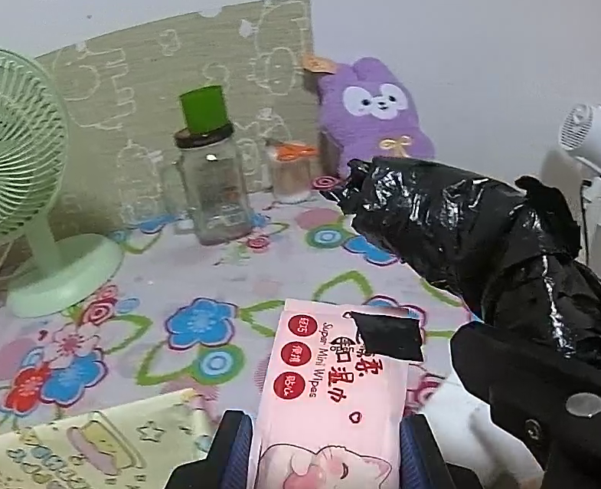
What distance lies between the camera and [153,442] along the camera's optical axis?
23.4 cm

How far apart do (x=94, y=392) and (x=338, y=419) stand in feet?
1.107

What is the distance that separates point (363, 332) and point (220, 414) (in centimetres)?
24.2

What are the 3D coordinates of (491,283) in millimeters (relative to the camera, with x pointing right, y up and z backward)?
(46, -9, -108)

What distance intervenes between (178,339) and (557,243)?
0.381 metres

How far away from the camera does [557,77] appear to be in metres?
0.765

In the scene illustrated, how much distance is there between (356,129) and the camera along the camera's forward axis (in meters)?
0.603

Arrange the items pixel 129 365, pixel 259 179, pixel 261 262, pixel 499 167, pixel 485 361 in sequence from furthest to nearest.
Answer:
pixel 499 167 → pixel 259 179 → pixel 261 262 → pixel 129 365 → pixel 485 361

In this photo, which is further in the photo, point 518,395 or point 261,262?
point 261,262

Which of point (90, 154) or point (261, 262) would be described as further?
point (90, 154)

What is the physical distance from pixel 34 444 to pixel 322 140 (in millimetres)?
592

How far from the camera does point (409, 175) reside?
0.402ft

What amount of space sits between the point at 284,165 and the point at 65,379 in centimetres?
38.0

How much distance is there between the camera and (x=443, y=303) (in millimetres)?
419

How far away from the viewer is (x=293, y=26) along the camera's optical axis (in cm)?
62.3

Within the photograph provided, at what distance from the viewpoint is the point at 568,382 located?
0.247ft

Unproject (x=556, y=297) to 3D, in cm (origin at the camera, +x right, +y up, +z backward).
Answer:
(5.8, -1.1, -9.6)

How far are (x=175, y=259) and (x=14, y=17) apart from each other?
1.356ft

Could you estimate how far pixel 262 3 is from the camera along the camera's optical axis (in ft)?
1.955

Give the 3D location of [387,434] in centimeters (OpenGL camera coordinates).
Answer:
(2.2, -4.8, -11.1)

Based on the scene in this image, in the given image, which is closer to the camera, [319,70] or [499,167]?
[319,70]

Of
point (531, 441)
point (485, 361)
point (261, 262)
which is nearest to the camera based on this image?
point (531, 441)

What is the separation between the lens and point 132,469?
9.34 inches
